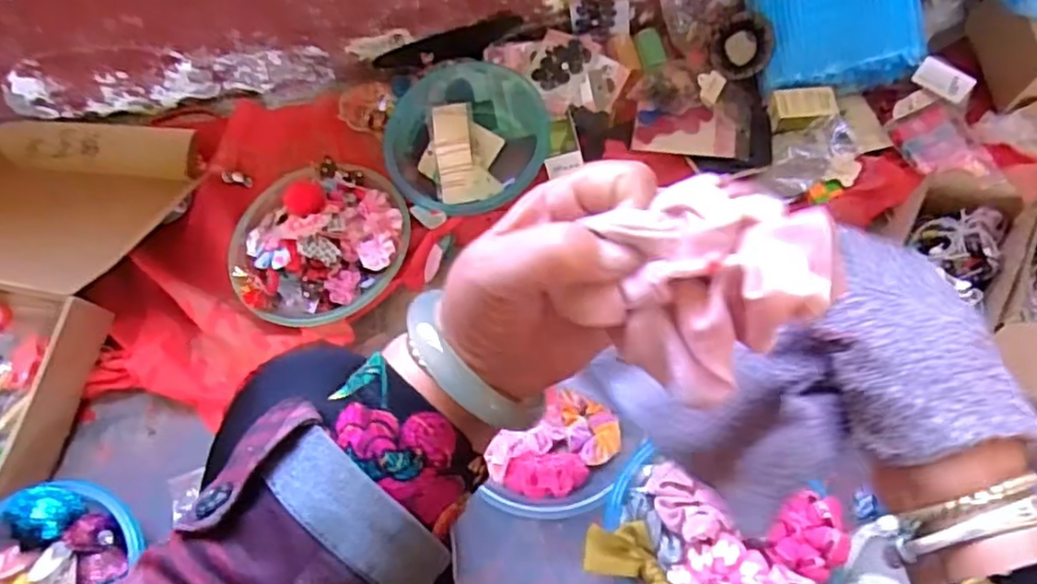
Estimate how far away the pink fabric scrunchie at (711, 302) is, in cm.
23.9
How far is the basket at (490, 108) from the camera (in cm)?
96.5
